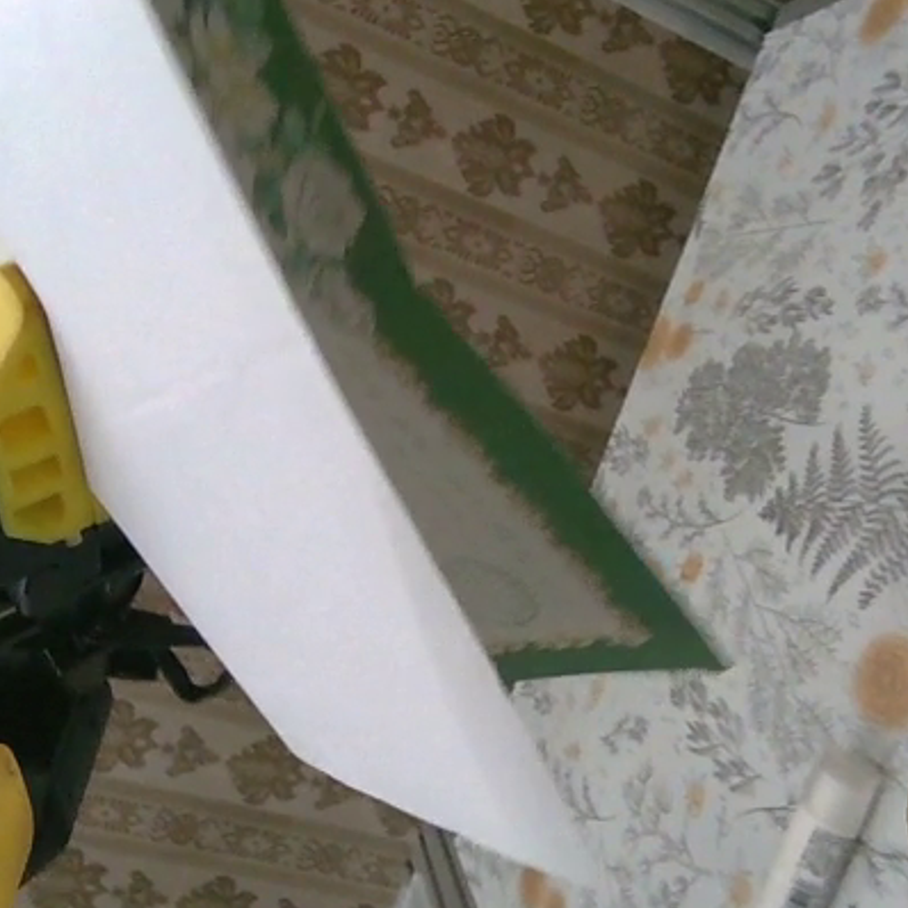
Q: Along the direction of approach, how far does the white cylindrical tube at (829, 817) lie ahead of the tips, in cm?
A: Still 19.4 cm.
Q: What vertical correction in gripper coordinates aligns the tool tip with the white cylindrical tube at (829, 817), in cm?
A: The gripper should go 22.2 cm down.
